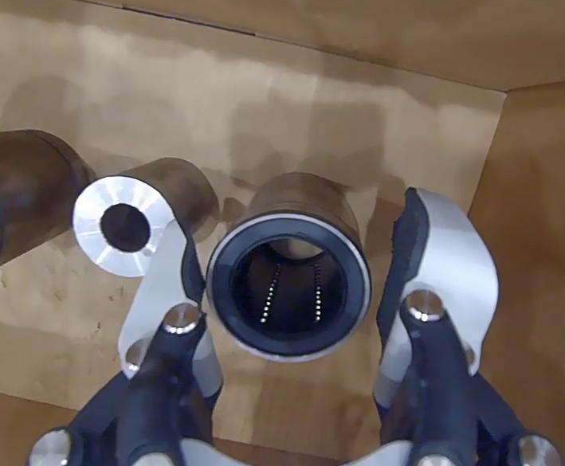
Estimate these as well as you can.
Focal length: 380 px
Prompt: Please tell me the depth of pixel (331, 17) as seen from the camera. Give it in millimetres.
Response: 108 mm

Prompt: The dark linear bearing seen at (292, 291) and pixel (115, 322): distance? Give it in millimetres.
Response: 112 mm

Prompt: Which is farther from the spot the photo was taken from, the dark linear bearing seen at (292, 291) or pixel (135, 309)?
Response: The dark linear bearing seen at (292, 291)

Prompt: What distance separates pixel (319, 441) from the camera? Give it in millimetres.
Response: 216 mm

Prompt: What's the z-distance of pixel (550, 409) from the camera? Give it in millimetres.
Response: 99 mm

Prompt: Estimate the camera's range to pixel (213, 274). Give it in millimetres.
Response: 111 mm

